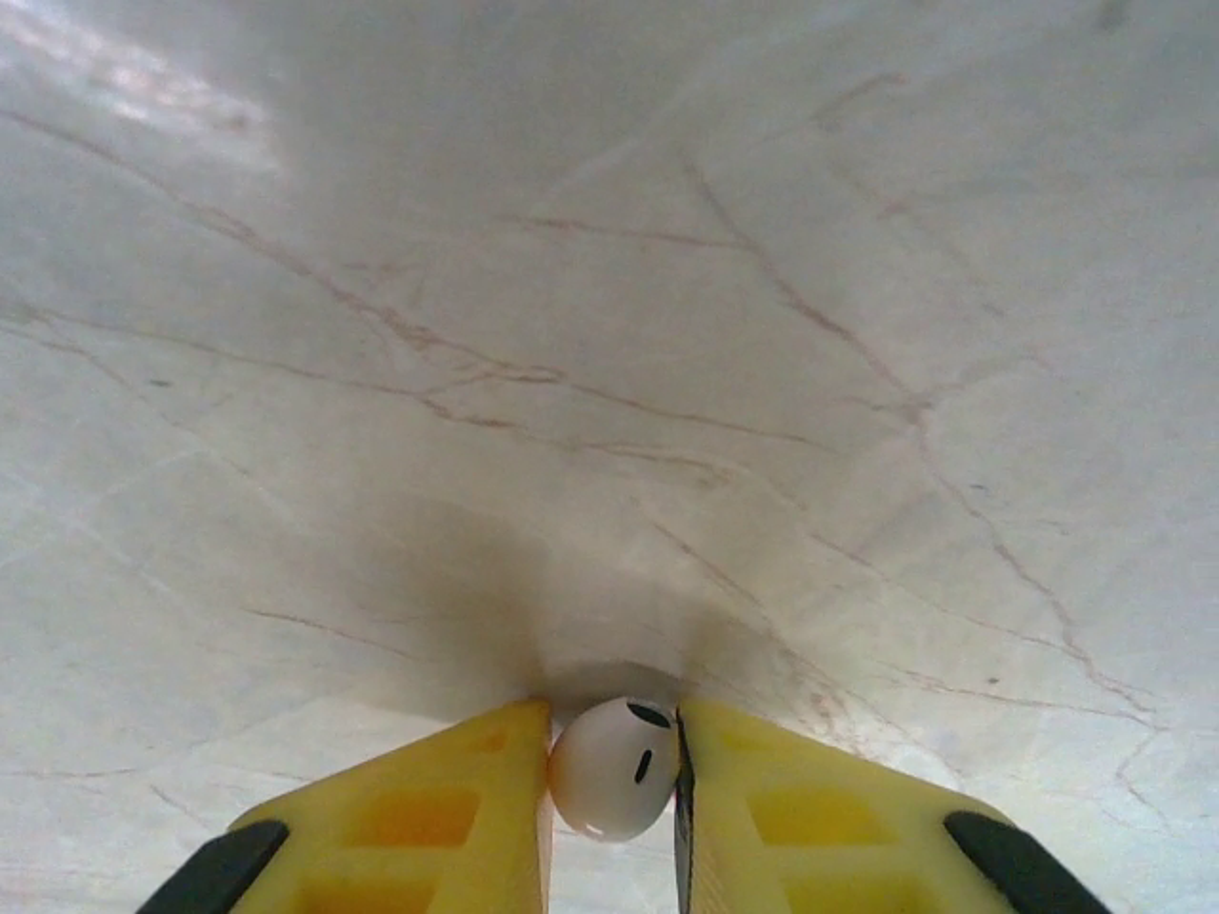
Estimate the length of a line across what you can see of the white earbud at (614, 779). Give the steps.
Actual size: about 1.6 cm
Opposite edges: (614, 699), (614, 840)
Apparent size = 840 - 699 = 141 px
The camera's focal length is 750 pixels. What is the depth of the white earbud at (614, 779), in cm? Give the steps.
Depth = focal length * actual size / apparent size = 750 * 1.6 / 141 = 8.5 cm
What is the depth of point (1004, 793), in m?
0.115
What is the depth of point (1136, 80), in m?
0.043
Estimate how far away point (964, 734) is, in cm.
10.0
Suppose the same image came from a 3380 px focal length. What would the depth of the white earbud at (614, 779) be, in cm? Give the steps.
Depth = focal length * actual size / apparent size = 3380 * 1.6 / 141 = 38.4 cm
